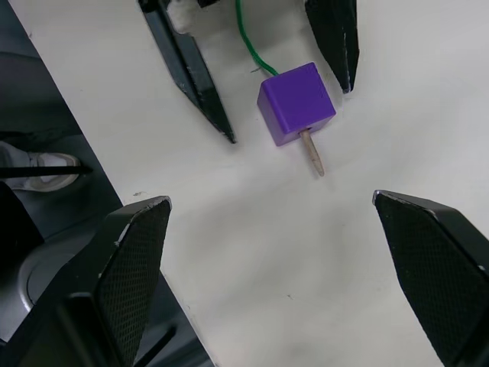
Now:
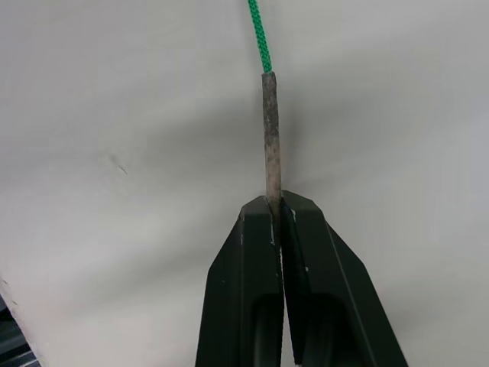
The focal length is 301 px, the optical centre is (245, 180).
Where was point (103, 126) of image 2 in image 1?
[280, 275]
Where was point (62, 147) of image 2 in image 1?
[257, 292]
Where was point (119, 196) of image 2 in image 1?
[294, 316]
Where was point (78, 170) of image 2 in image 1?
[268, 304]
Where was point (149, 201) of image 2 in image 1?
[312, 316]
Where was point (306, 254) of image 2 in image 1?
on the gripper
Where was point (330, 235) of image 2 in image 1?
on the gripper
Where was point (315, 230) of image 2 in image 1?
on the gripper
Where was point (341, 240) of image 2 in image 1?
on the gripper
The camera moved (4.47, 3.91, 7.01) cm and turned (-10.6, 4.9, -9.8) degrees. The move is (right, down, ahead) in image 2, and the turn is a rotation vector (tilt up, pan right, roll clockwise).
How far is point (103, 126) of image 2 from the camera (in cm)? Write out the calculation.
In image 1: (280, 275)
Lens distortion: small
Corrected for the turn = (280, 275) rotated by (10.6, -4.9, 9.8) degrees = (242, 219)
Shift in x = 242 - 103 = 139 px
Pixels from centre = 242 - 245 = -3 px
Depth = (focal length × move right - pixels from centre × move ahead) / shift = (301 × 4.47 - (-3) × 7.01) / 139 = (1345.47 - (-21.03)) / 139 = 1366.5 / 139 = 9.8 cm
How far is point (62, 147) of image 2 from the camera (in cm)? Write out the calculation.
In image 1: (257, 292)
Lens distortion: small
Corrected for the turn = (257, 292) rotated by (10.6, -4.9, 9.8) degrees = (218, 231)
Shift in x = 218 - 62 = 156 px
Pixels from centre = 218 - 245 = -27 px
Depth = (focal length × move right - pixels from centre × move ahead) / shift = (301 × 4.47 - (-27) × 7.01) / 156 = (1345.47 - (-189.27)) / 156 = 1534.74 / 156 = 9.8 cm
